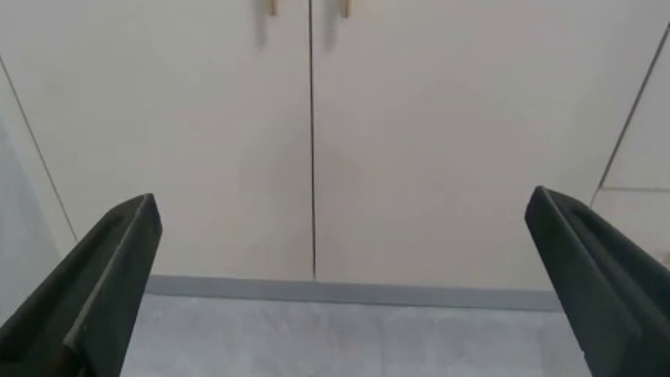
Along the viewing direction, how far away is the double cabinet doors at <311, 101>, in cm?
68.1
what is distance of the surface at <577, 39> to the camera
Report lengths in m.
0.628
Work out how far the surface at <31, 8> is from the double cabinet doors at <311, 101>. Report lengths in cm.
36.4
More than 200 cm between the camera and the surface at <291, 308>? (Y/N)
N
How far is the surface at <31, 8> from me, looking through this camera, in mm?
603
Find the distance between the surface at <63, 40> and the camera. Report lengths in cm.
62.5
